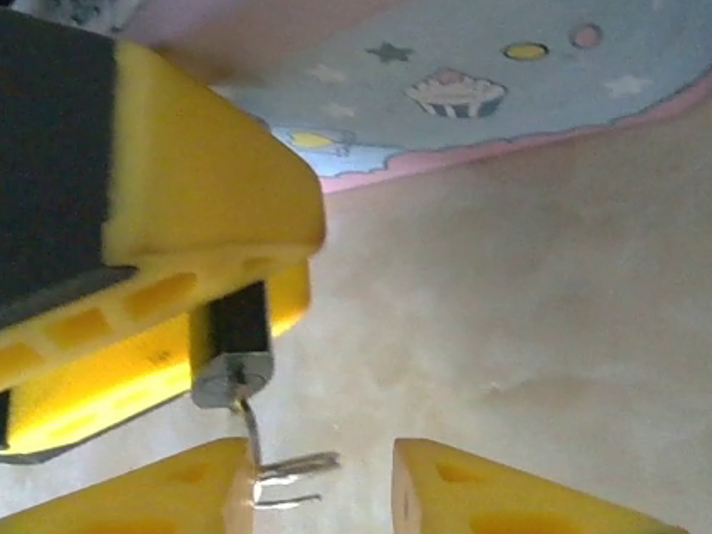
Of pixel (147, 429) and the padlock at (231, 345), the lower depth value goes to the padlock at (231, 345).
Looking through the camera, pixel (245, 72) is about 4.0 in away.
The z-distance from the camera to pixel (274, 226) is 4.0 in.
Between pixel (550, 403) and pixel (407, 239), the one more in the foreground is pixel (550, 403).
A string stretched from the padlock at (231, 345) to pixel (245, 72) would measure 1.7 in.
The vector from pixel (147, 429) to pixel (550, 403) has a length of 5.7 in.
